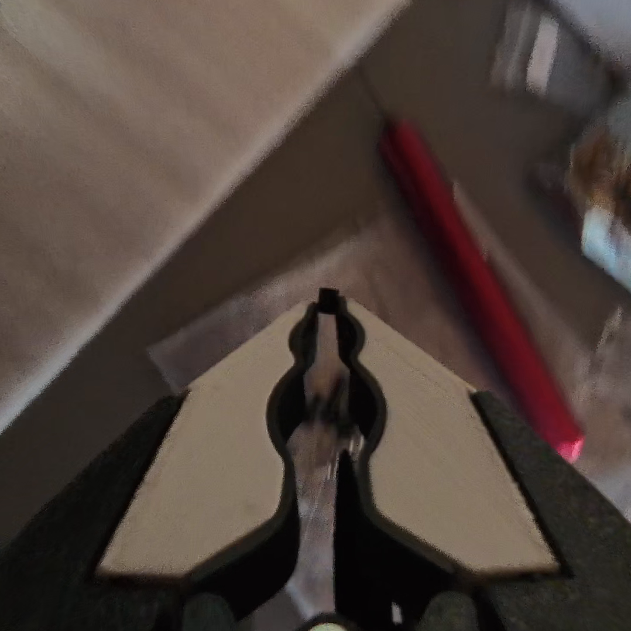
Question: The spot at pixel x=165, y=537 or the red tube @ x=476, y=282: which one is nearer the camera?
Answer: spot at pixel x=165, y=537

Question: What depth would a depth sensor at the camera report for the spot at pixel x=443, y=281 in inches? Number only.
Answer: 8.8

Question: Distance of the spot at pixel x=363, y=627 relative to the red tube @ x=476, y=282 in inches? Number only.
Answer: 6.3

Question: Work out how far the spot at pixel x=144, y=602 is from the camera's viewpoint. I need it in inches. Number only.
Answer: 2.3

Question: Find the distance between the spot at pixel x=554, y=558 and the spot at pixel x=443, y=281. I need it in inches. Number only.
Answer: 6.8

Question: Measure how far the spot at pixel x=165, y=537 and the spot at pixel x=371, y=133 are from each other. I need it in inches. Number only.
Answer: 8.3

